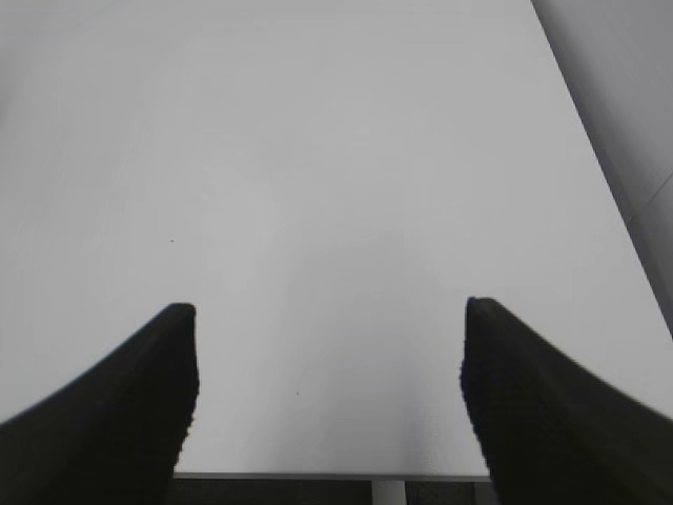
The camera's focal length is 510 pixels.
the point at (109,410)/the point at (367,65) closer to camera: the point at (109,410)
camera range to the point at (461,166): 0.466 m
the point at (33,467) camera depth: 0.062 m
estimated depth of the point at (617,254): 0.419 m
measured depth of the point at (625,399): 0.080 m
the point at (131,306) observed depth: 0.363 m
